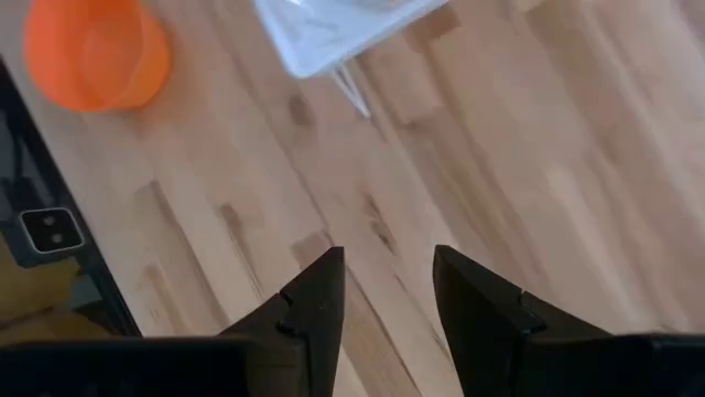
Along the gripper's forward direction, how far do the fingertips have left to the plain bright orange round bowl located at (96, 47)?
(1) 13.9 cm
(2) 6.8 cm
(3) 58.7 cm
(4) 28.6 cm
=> (4)
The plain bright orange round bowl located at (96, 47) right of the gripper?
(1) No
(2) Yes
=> (1)
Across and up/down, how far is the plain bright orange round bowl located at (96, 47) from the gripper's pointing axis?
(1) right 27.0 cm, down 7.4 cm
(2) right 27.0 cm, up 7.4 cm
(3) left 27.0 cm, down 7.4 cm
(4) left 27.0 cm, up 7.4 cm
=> (4)
